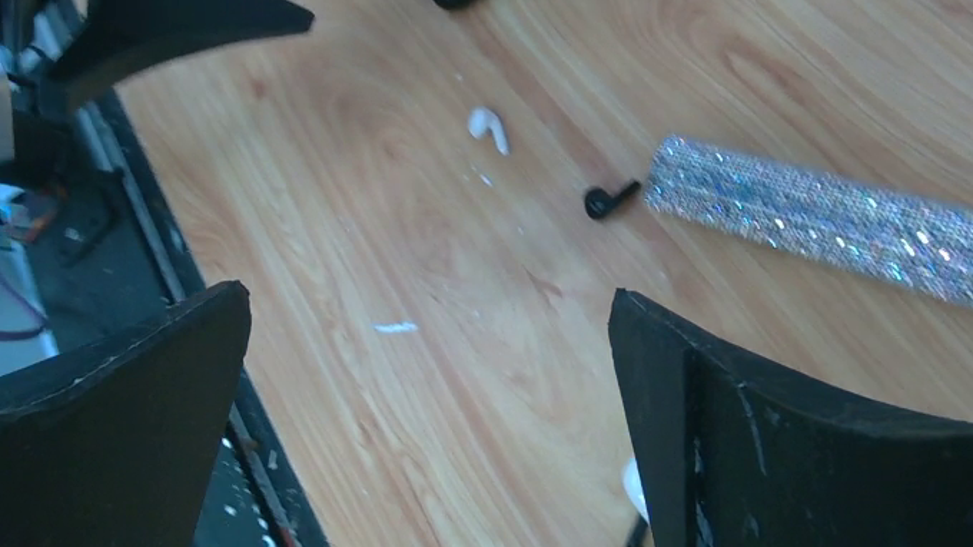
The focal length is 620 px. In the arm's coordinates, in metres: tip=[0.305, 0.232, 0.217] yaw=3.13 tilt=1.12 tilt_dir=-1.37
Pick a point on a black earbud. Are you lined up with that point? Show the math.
Black earbud: pixel (603, 204)
Spot straight below the gripper: (593, 326)
Gap right in the image: about 0.011 m
Gap up in the image: about 0.064 m
Image right, in the arm's axes = (cos(yaw), sin(yaw)) = (cos(3.13), sin(3.13)) = (-1.000, 0.012)
Image up, in the arm's axes = (-sin(yaw), cos(yaw)) = (-0.012, -1.000)
Move = gap right * image right + gap up * image up = 0.011 * (-1.000, 0.012) + 0.064 * (-0.012, -1.000) = (-0.012, -0.064) m
New position = tip + move = (0.305, 0.232) + (-0.012, -0.064) = (0.293, 0.168) m
Length of the move = sqrt((-0.012)^2 + (-0.064)^2) = 0.065 m
Lined up (within 0.02 m)? 0.065 >= 0.02, so no
